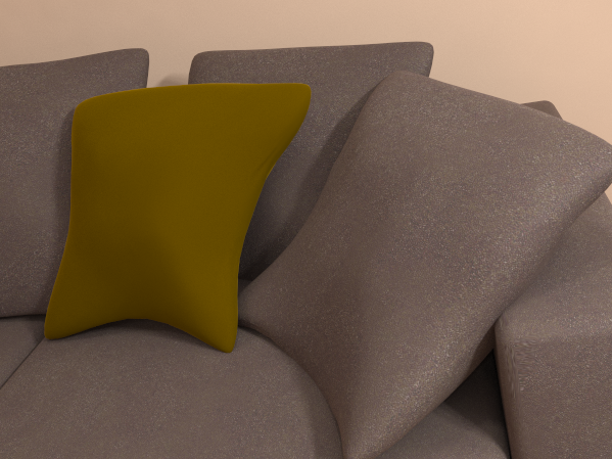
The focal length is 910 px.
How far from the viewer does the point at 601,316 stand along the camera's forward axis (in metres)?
1.30

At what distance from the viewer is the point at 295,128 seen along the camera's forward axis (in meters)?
1.82

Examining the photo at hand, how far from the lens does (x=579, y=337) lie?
1.30 meters

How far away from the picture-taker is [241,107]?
1.83 meters

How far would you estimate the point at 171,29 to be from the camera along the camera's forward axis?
266 centimetres

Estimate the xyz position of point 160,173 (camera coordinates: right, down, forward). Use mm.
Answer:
(-288, -113, 1824)

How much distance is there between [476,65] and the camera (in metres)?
2.60

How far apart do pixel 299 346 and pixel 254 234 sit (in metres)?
0.43

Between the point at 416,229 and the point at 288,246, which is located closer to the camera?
the point at 416,229

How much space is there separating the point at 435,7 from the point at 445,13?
3 centimetres

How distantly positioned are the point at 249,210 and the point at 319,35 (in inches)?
37.3

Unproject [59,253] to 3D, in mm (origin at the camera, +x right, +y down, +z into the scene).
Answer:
(-566, 53, 2129)

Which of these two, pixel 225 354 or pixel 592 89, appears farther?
pixel 592 89

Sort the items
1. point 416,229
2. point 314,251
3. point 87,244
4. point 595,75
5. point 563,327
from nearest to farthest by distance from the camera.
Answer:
point 563,327 → point 416,229 → point 314,251 → point 87,244 → point 595,75

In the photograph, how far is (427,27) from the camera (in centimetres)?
257

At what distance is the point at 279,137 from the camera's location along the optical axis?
1.81m

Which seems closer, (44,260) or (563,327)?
(563,327)

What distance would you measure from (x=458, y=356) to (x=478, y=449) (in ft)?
0.53

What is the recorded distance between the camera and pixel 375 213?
1.54 meters

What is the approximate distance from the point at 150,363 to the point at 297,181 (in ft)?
1.61

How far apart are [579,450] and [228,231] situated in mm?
801

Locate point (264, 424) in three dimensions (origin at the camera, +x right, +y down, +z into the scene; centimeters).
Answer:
(-7, 33, 157)

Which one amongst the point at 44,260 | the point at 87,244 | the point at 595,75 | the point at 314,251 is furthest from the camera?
the point at 595,75
